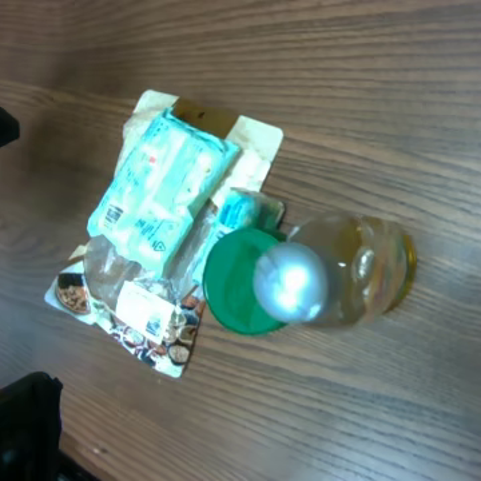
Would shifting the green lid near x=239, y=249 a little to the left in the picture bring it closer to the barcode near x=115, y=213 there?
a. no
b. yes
b. yes

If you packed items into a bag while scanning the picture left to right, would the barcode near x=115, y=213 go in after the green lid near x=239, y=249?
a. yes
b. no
b. no

